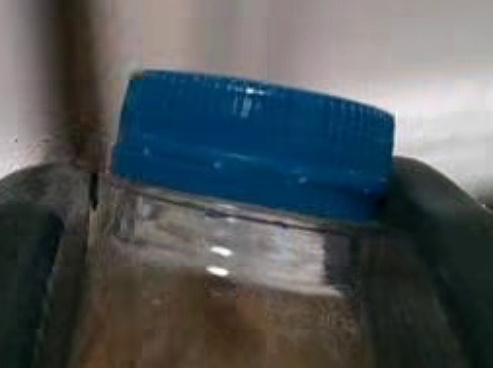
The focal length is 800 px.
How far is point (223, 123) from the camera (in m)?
0.085
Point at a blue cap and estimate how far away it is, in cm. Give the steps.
Location: (248, 141)
Edge pixels: (121, 119), (389, 167)
Span in the image = √((389 - 121)² + (167 - 119)²) = 272 px
Actual span ≈ 3.1 cm
Distance from the camera = focal length · actual span / span in the image = 800 · 3.1 / 272 = 9.1 cm
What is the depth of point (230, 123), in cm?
8.5
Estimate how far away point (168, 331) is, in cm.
8.6
